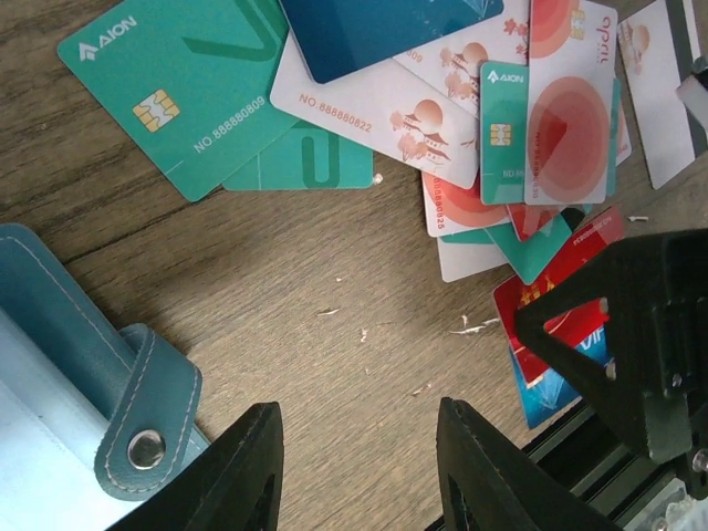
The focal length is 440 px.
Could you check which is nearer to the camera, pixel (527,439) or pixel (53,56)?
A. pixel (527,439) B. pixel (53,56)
B.
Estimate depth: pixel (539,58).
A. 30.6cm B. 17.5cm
B.
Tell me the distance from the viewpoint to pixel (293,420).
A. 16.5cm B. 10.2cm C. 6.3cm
A.
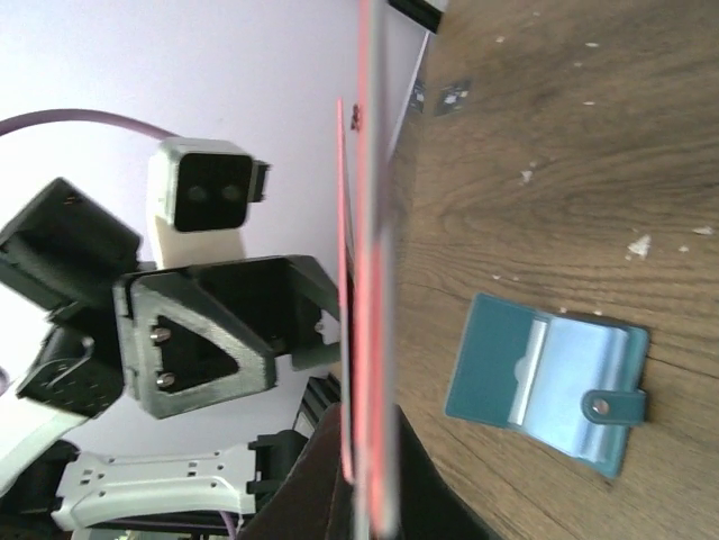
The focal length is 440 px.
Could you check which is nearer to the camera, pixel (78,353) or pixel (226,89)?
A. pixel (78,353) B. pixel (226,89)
A.
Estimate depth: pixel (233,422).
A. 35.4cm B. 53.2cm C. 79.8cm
C.
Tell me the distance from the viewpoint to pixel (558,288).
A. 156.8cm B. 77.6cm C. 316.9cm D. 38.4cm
D.
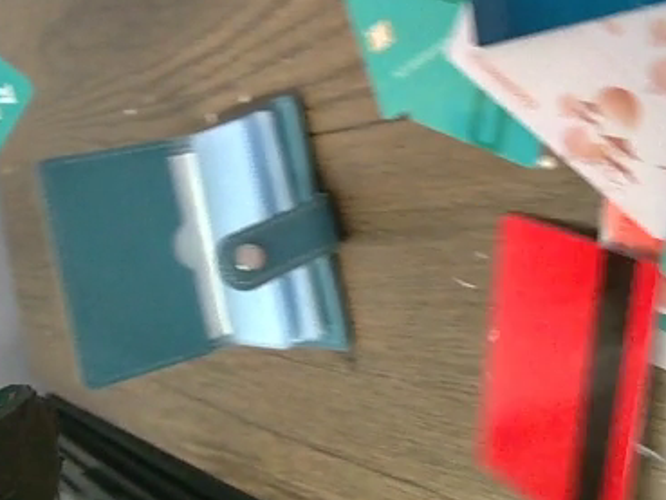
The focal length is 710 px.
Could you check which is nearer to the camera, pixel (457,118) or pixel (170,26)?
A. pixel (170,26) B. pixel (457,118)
B.
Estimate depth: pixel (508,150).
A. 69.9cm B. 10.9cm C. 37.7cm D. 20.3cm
D.
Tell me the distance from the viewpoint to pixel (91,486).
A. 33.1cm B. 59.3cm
B.
